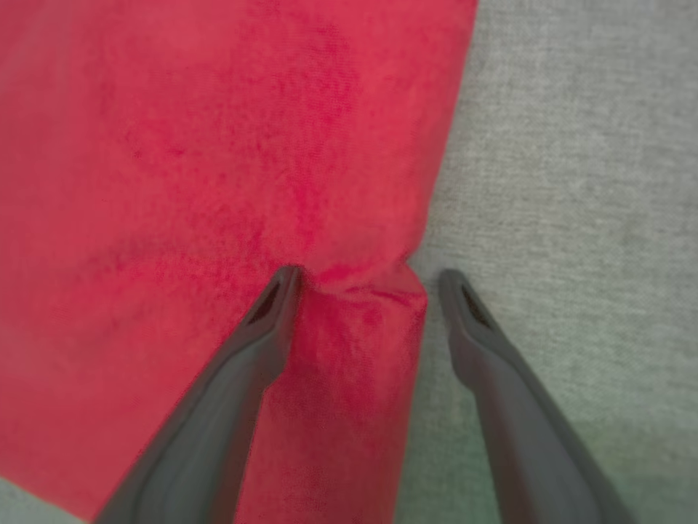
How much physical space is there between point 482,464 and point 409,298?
1.89 inches

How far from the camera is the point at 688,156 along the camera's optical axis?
81 millimetres

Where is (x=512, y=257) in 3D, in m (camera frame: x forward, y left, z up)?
(0.091, -0.043, 0.001)

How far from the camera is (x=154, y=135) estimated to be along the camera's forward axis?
0.121m

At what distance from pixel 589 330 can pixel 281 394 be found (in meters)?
0.086

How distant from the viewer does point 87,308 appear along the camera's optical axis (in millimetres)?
123

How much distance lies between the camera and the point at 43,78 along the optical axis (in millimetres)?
133

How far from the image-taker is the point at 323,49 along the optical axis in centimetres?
10.7

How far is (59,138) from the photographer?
13.1 centimetres

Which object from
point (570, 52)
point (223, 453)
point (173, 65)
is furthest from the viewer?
point (173, 65)

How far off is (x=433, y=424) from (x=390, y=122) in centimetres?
8.5

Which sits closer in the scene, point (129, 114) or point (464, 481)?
point (464, 481)

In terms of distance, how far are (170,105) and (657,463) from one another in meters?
0.175

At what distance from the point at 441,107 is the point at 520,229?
40mm

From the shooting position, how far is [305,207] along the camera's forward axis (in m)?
0.108

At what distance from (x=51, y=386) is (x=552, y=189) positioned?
17.1cm

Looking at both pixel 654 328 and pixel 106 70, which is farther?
pixel 106 70

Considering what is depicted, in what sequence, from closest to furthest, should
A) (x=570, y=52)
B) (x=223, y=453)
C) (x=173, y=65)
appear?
1. (x=223, y=453)
2. (x=570, y=52)
3. (x=173, y=65)

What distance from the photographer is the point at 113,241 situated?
122 millimetres

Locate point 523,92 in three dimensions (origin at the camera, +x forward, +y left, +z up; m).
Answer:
(0.093, -0.048, 0.047)

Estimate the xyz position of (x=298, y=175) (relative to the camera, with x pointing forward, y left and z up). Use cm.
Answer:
(10.9, 1.5, 2.6)

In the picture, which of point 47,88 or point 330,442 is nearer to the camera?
point 330,442

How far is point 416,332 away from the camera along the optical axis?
97 mm
